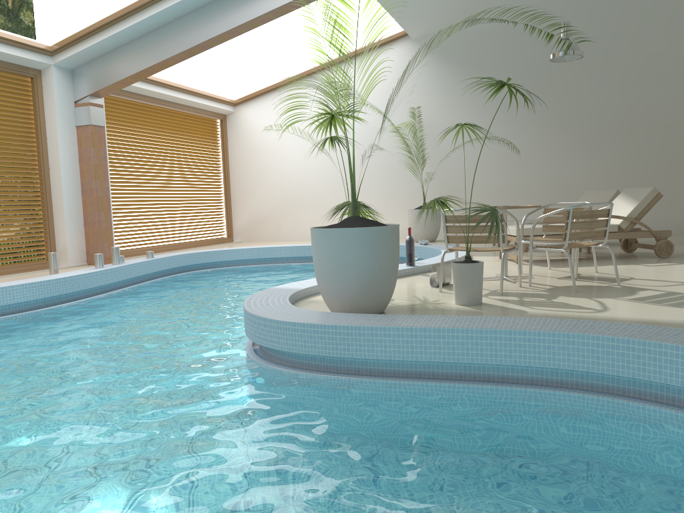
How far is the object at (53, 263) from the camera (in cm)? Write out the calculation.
Opposite edges: (52, 251), (54, 274)
Actual size ≈ 30.9 cm
Size in the image = √((54 - 52)² + (274 - 251)²) = 23 px
Focal length ≈ 590 px
Depth = focal length · actual size / size in the image = 590 · 30.9 / 23 = 792.7 cm
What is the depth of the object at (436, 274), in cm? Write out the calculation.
Opposite edges: (437, 263), (437, 287)
Actual size ≈ 22.7 cm
Size in the image = 287 - 263 = 24 px
Depth = focal length · actual size / size in the image = 590 · 22.7 / 24 = 558.0 cm
